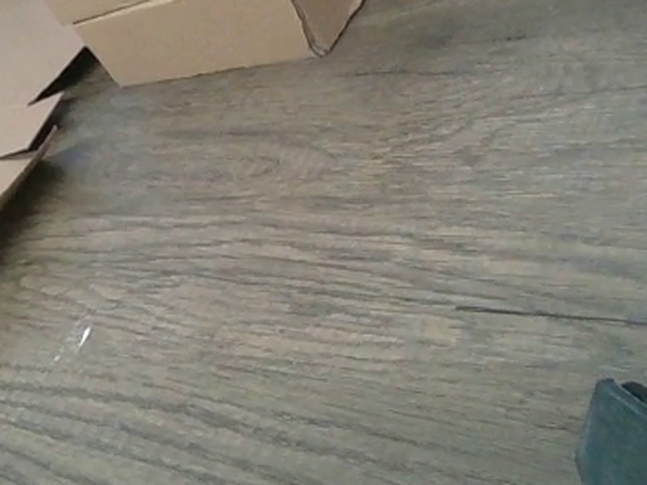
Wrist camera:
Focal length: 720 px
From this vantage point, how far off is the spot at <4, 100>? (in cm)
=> Somewhere near 59.3 cm.
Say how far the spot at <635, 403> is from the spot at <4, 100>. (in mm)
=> About 610 mm.
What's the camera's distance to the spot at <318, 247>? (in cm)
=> 32.7 cm.
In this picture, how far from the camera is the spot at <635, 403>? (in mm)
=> Close to 90 mm.
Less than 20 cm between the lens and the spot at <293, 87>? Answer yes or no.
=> No.
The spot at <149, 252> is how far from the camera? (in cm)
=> The camera is 37.7 cm from the spot at <149, 252>.
